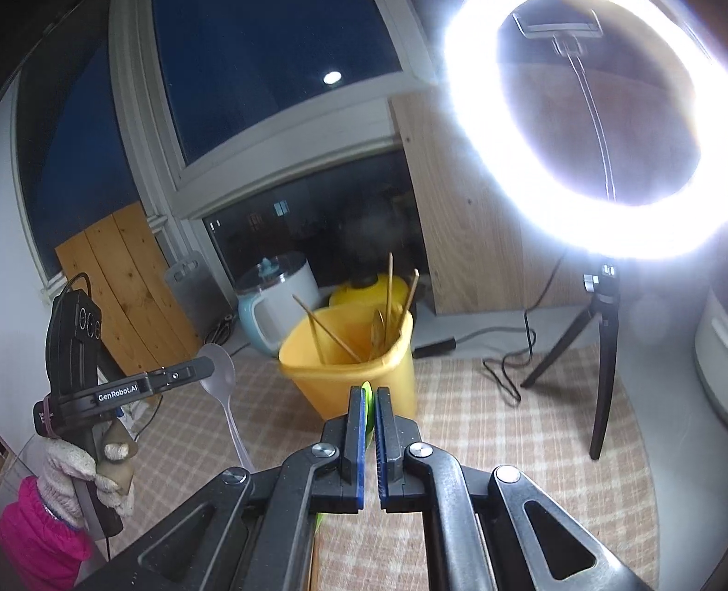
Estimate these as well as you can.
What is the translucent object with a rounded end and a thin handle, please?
A plastic spoon.
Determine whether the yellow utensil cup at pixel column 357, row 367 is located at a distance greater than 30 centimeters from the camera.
Nope
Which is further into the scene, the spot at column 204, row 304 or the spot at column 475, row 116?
spot at column 204, row 304
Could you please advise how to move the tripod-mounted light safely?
Hold the stand and keep the cable clear.
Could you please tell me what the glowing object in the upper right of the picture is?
A ring light.
